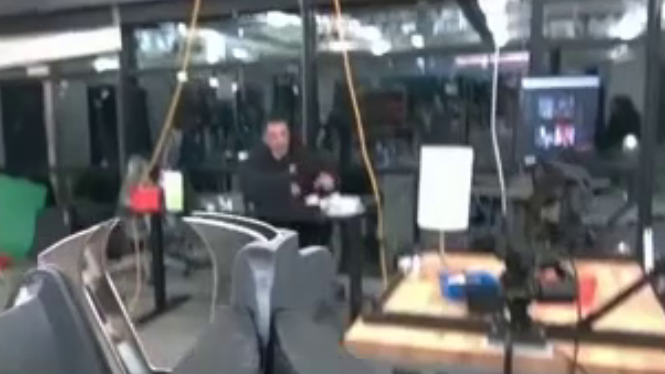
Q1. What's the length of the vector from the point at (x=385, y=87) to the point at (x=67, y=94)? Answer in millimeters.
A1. 2416 mm

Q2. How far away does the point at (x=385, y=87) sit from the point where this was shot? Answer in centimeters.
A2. 487.6 cm

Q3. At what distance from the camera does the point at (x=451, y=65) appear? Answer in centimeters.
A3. 478.2 cm

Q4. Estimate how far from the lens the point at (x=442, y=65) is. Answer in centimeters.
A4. 479.1 cm

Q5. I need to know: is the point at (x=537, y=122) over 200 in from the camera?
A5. no

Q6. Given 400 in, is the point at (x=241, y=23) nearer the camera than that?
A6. yes

